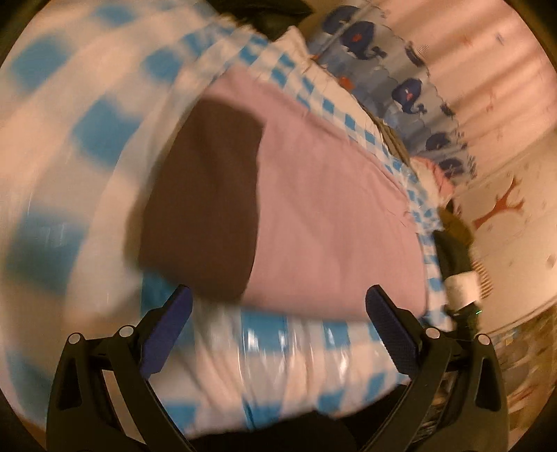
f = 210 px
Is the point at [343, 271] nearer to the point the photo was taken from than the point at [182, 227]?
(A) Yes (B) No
B
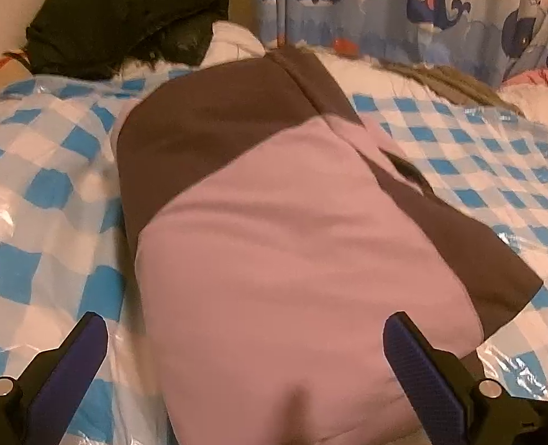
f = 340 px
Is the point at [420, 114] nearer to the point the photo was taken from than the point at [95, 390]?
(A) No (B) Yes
A
